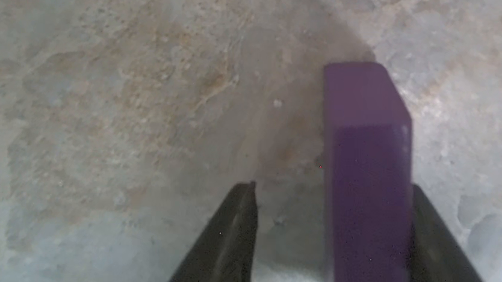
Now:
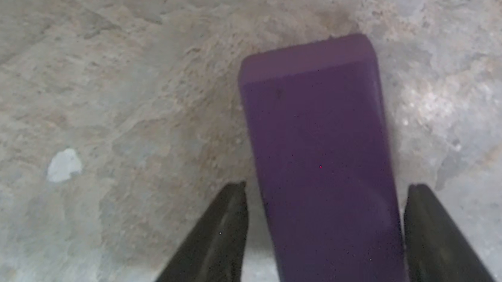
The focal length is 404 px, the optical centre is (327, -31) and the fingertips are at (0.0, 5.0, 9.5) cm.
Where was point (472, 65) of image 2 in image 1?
out of view
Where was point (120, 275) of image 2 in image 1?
[32, 230]
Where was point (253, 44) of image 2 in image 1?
out of view
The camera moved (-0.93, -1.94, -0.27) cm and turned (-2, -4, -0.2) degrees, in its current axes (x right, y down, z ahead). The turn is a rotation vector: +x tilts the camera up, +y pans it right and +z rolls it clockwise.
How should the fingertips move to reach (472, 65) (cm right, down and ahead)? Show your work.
Same point in image 1: out of view, so can't triangulate
Estimated depth ≈ 9.8 cm
Right of the camera = (x - centre x) * depth / focal length = (472 - 327) * 9.8 / 404 = 3.5 cm
Down from the camera = (y - centre y) * depth / focal length = (65 - (-31)) * 9.8 / 404 = 2.3 cm
From the fingertips = (right, down, depth) - fingertips = (3.5, 2.3, 9.8) - (0.0, 5.0, 9.5) = (3.5, -2.7, 0.3) cm
Between the fingers? no
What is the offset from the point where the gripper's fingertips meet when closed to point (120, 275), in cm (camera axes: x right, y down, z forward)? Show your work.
Same point in image 1: (32, 230)
Lens distortion: small
Without the rotation = (32, 230) rotated by (2, 4, 0.2) degrees = (78, 198)
Parallax in y = 198 - 275 = -77 px
Pixels from centre = 198 - (-31) = 229 px
Depth = (focal length * move down - pixels from centre * move ahead) / parallax = (404 * (-1.94) - 229 * (-0.27)) / (-77) = (-783.76 - (-61.83)) / (-77) = -721.93 / (-77) = 9.4 cm
Right of the camera ≈ -4.8 cm
Down from the camera ≈ 6.6 cm
From the fingertips = (right, down, depth) - fingertips = (-4.8, 6.6, 9.4) - (0.0, 5.0, 9.5) = (-4.8, 1.6, -0.1) cm
Between the fingers? maybe
